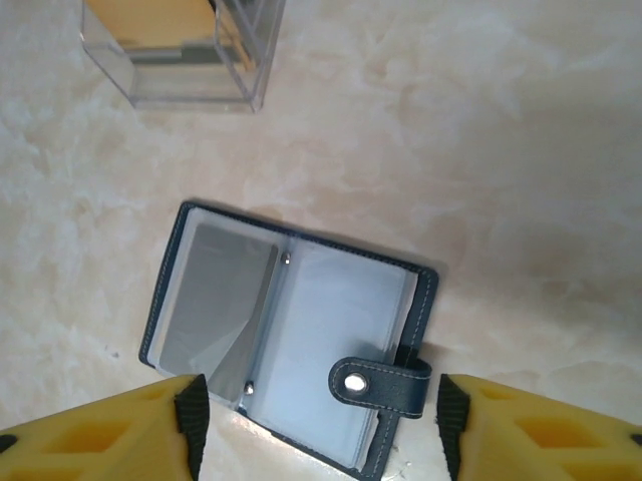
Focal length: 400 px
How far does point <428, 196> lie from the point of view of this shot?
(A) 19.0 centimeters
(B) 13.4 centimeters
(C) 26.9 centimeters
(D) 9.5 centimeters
(A) 19.0 centimeters
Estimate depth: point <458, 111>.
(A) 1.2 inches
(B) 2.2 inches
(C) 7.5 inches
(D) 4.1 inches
(C) 7.5 inches
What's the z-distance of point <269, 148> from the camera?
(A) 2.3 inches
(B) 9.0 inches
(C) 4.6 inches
(B) 9.0 inches
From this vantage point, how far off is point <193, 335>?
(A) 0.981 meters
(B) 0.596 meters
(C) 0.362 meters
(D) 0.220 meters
(D) 0.220 meters
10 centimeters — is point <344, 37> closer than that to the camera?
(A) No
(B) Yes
(A) No
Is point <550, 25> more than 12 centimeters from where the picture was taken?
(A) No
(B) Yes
(B) Yes
